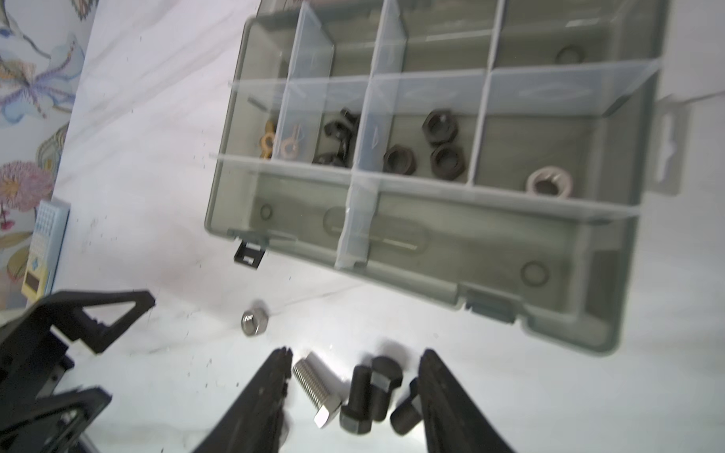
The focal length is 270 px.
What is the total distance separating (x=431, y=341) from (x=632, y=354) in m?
0.115

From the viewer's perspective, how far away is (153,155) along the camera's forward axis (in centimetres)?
36.4

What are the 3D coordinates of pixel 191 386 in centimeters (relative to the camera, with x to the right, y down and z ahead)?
(-19.4, 17.0, 30.3)

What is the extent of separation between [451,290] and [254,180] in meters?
0.220

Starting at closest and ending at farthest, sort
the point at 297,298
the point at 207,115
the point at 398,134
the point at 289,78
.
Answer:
the point at 289,78 < the point at 398,134 < the point at 297,298 < the point at 207,115

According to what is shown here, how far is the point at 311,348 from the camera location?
0.816 ft

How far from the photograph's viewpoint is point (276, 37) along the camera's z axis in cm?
25.9

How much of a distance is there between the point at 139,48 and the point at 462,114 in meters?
0.513

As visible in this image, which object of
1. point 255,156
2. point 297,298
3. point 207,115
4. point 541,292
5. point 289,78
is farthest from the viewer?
point 207,115

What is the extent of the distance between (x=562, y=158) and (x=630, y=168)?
0.156 ft

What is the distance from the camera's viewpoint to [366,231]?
221 millimetres

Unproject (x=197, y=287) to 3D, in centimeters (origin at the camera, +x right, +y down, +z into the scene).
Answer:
(-19.7, 6.7, 31.2)

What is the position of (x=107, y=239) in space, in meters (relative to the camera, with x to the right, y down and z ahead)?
(-0.393, 0.018, 0.394)

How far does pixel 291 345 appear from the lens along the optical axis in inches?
10.13

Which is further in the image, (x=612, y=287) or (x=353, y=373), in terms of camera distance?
(x=353, y=373)

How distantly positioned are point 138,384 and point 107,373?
0.074 meters

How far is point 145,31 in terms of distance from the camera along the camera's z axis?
0.399 m

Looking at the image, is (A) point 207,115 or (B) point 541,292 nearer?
(B) point 541,292

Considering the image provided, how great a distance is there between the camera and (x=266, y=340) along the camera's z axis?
0.269 metres

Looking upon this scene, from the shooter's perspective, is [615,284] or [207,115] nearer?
[615,284]

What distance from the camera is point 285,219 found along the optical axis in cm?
26.7

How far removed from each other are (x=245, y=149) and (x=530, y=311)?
0.904 ft

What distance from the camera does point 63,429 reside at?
16.5 centimetres
